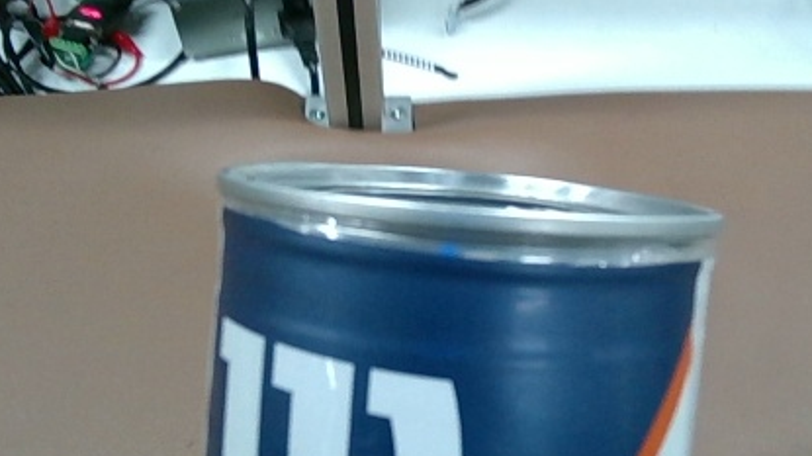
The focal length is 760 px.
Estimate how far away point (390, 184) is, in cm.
14.0
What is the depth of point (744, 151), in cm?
58.5
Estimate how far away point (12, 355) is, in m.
0.438
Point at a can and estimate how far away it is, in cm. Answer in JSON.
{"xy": [458, 355], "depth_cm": 8.4}
